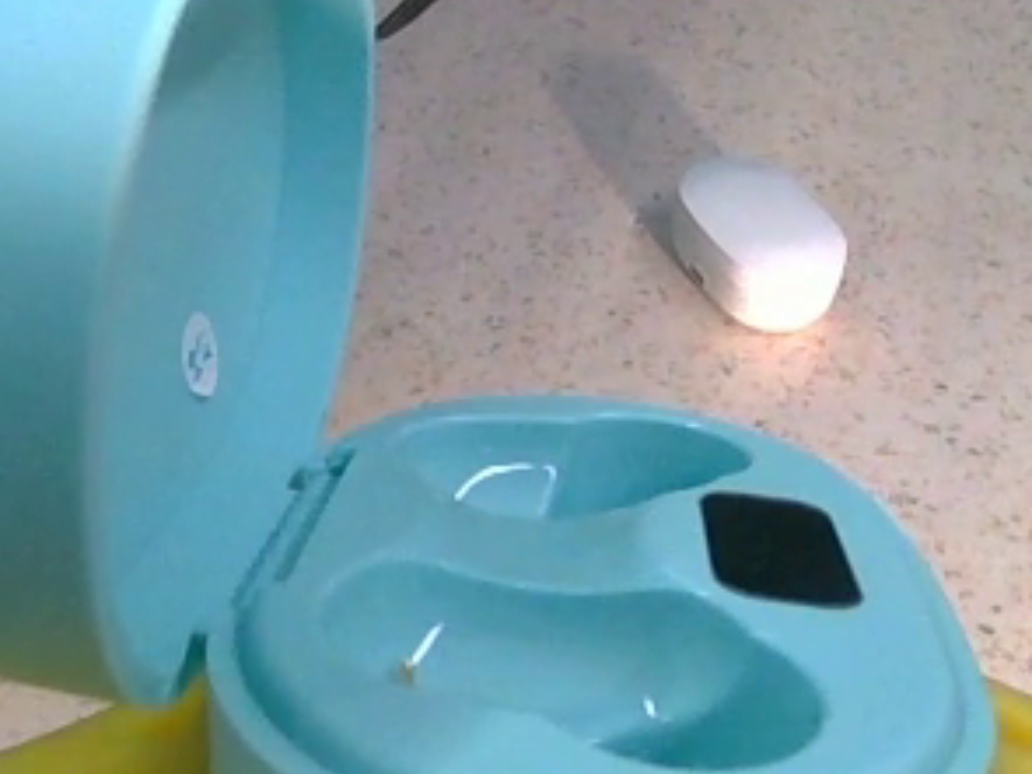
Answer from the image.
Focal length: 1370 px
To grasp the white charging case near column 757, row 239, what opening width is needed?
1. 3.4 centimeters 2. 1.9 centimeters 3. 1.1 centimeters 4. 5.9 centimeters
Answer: 4.
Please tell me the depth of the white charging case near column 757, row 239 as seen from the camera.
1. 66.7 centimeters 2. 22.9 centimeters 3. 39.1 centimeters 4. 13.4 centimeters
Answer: 3.
